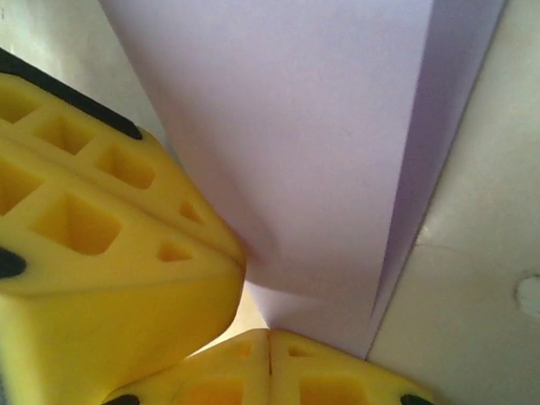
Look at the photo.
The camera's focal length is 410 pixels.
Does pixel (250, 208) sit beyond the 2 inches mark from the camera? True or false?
true
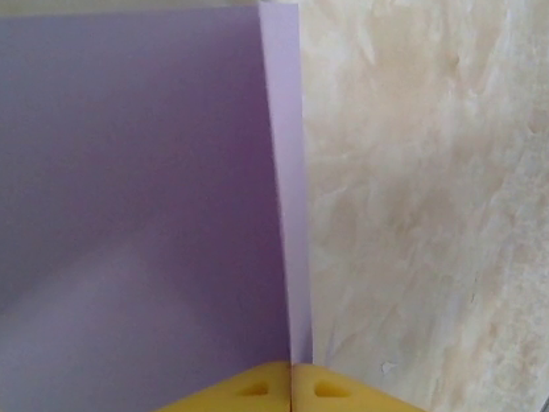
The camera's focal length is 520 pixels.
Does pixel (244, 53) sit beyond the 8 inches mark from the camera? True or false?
false
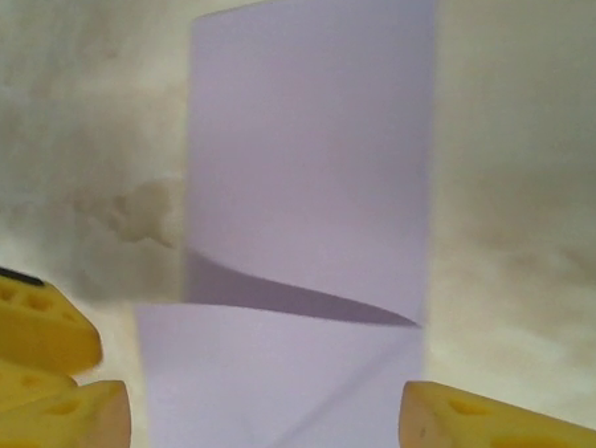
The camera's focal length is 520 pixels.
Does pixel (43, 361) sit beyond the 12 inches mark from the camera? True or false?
false
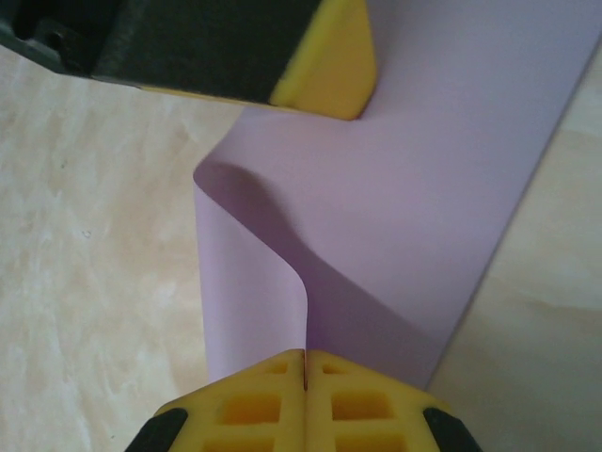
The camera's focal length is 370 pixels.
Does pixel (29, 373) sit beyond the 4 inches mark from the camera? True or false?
true
